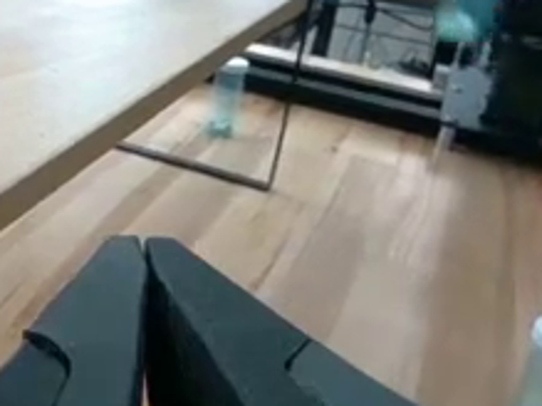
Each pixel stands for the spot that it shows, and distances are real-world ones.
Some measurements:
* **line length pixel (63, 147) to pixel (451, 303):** 316 mm
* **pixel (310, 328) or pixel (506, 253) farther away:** pixel (506, 253)
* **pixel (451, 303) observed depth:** 486 mm
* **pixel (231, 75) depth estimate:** 680 mm
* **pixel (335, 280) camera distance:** 480 mm
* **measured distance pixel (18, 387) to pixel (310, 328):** 374 mm
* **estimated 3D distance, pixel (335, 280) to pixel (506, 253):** 133 mm
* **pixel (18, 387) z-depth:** 64 mm
